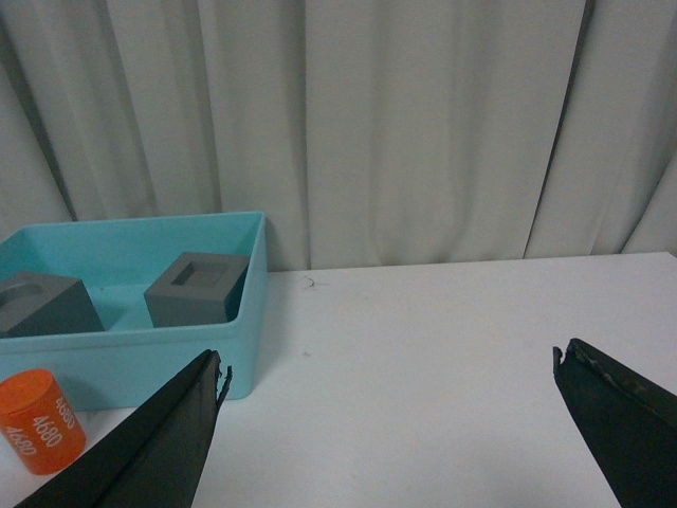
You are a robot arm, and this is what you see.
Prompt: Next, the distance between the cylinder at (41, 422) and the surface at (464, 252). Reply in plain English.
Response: That's roughly 55 cm.

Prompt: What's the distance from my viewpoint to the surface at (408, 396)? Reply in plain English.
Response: Around 43 cm.

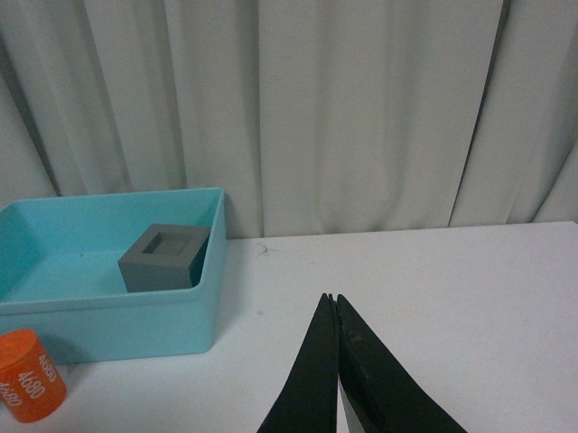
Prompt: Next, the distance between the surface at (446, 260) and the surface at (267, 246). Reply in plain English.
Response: That's roughly 28 cm.

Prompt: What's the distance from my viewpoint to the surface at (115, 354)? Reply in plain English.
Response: Around 40 cm.

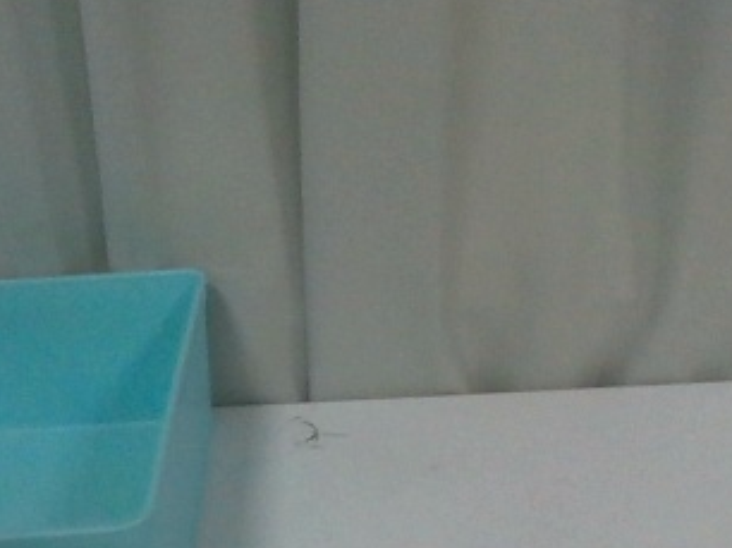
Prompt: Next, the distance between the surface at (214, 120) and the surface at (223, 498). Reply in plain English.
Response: That's roughly 21 cm.

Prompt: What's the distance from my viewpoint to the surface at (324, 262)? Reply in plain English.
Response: Around 57 cm.

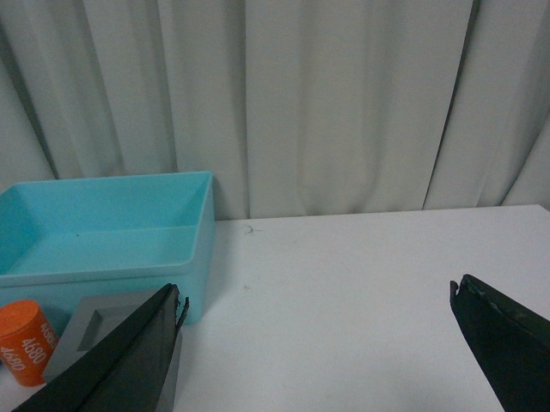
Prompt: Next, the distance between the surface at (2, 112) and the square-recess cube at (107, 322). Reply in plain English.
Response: That's roughly 37 cm.

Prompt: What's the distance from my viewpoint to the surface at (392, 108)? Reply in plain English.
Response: Around 53 cm.

